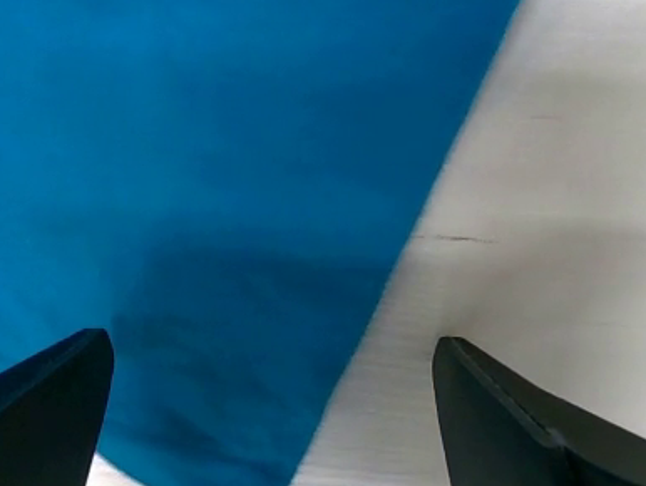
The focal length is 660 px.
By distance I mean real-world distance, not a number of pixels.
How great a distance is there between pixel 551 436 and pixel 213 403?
3.85 inches

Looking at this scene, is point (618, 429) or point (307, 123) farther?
point (307, 123)

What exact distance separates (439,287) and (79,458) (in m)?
0.084

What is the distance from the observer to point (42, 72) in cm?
13.4

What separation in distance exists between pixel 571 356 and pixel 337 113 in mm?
75

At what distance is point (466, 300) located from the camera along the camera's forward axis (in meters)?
0.143

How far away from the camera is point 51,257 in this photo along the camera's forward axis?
155 millimetres

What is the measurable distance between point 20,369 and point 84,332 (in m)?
0.028

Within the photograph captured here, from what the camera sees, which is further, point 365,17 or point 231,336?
point 231,336

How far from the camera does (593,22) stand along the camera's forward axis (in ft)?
0.380

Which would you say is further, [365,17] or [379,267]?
[379,267]

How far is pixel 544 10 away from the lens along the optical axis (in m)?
0.116

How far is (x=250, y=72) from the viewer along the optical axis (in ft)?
0.419

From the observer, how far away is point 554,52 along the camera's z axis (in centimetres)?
11.9

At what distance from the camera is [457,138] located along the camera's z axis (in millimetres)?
128

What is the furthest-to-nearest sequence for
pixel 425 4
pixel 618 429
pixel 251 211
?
pixel 251 211
pixel 425 4
pixel 618 429

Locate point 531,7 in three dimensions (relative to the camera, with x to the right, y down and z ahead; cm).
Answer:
(3.6, -4.0, 11.6)

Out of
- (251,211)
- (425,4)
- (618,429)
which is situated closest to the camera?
(618,429)

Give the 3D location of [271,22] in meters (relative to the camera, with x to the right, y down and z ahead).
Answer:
(-0.009, -0.040, 0.123)

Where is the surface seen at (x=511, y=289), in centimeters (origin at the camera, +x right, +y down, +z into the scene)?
(4.0, 1.0, 14.0)

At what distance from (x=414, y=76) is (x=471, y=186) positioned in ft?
0.081

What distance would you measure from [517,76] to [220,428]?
11.1 cm

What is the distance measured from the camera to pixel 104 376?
15.2cm
